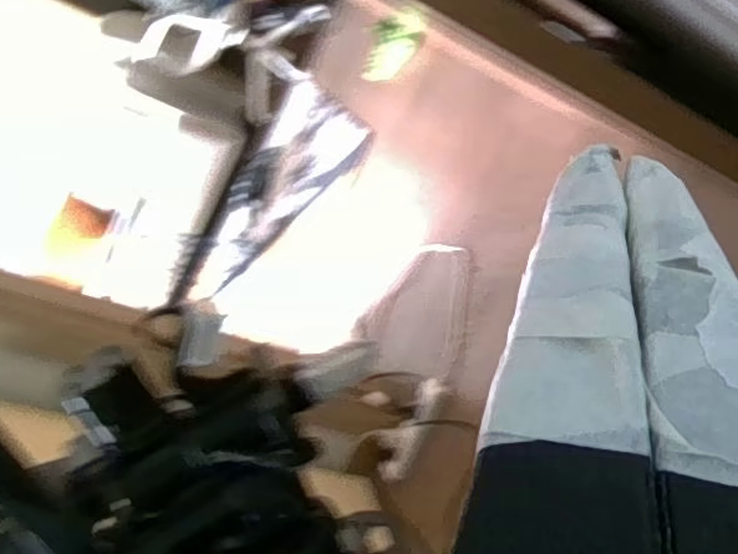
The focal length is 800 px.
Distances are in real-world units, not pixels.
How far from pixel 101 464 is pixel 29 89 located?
382.8 cm

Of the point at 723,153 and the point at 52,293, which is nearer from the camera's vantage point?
the point at 723,153

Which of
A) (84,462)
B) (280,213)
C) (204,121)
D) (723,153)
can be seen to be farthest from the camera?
(204,121)

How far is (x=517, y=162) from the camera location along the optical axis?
1.826 metres

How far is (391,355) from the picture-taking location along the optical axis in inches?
80.48

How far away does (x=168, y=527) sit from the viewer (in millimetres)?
661

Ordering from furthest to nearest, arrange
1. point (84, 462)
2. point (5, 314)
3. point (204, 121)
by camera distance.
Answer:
point (204, 121) → point (5, 314) → point (84, 462)

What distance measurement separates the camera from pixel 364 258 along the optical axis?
245.7 cm

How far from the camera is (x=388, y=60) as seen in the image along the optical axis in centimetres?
300.4

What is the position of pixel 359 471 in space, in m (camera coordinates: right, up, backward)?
(-0.012, -0.427, -1.851)

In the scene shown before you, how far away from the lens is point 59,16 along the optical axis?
4050mm

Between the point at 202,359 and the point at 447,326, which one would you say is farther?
the point at 447,326

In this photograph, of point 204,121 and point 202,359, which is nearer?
point 202,359

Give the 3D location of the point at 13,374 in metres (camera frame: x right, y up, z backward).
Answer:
(-0.631, -0.172, -1.640)

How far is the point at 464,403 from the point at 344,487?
357 mm

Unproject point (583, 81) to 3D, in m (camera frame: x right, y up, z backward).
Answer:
(0.211, 0.194, -0.764)

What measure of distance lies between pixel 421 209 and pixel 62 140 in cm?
254.3

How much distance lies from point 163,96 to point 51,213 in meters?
0.762

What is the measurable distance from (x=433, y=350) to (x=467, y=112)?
72.1 cm

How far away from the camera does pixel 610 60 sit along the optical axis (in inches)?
31.02

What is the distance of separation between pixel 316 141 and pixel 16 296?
186.7cm

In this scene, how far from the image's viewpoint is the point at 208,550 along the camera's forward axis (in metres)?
0.688

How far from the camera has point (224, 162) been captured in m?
4.273
